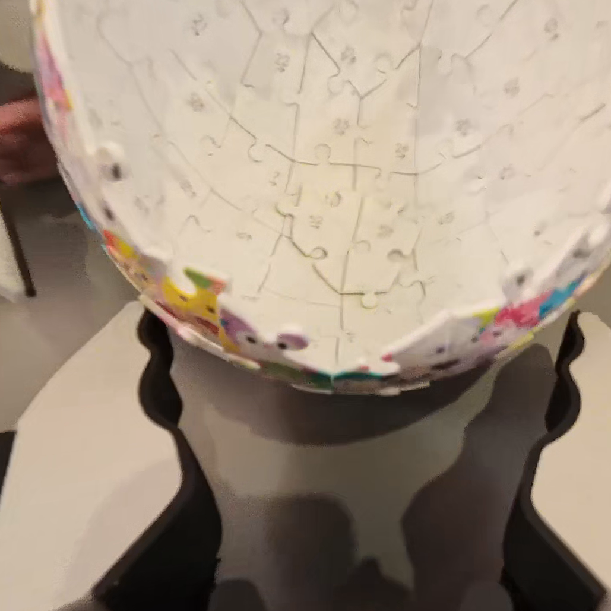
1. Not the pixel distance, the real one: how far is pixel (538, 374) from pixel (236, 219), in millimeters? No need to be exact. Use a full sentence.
A straight line from pixel (538, 374) to pixel (236, 219) would be 104 mm long.
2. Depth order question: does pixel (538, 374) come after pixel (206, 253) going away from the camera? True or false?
true
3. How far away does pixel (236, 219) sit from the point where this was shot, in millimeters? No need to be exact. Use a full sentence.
From the lens, pixel (236, 219) is about 131 mm away.
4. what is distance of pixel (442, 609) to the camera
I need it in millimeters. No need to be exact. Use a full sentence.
The depth of pixel (442, 609) is 127 mm.
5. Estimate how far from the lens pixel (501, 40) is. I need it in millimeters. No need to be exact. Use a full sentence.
Measured from the camera, pixel (501, 40) is 118 mm away.
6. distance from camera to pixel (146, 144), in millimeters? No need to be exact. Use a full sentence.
Pixel (146, 144) is at a depth of 111 mm.
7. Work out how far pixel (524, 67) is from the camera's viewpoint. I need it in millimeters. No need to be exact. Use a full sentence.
Pixel (524, 67) is at a depth of 115 mm.
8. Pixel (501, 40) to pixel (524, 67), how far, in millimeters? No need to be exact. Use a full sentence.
The distance of pixel (501, 40) from pixel (524, 67) is about 10 mm.
